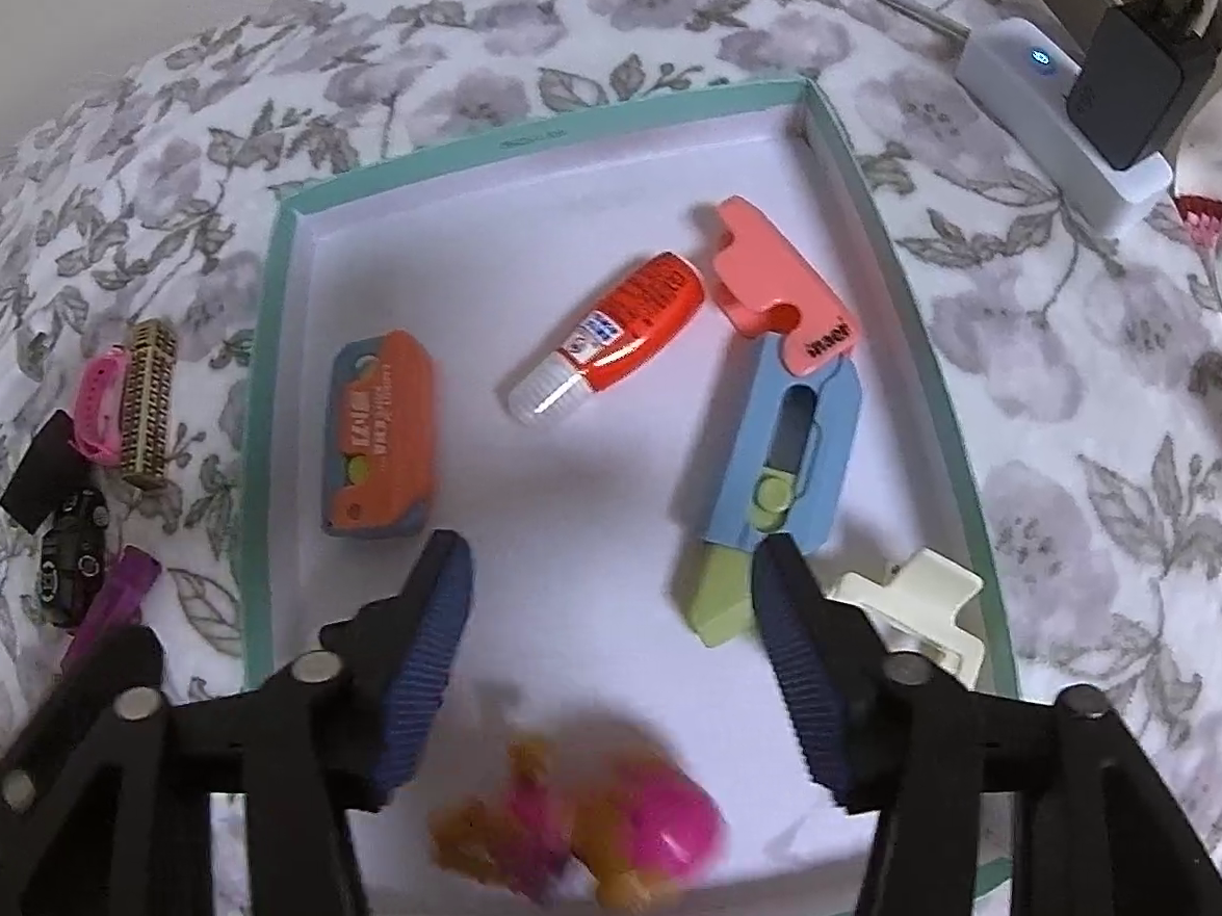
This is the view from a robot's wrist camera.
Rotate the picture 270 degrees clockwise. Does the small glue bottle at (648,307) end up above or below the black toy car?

above

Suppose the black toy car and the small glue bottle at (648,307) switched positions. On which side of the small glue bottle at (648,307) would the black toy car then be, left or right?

right

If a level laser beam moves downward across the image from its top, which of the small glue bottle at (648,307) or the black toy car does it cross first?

the small glue bottle

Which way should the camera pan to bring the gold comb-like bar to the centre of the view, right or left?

left

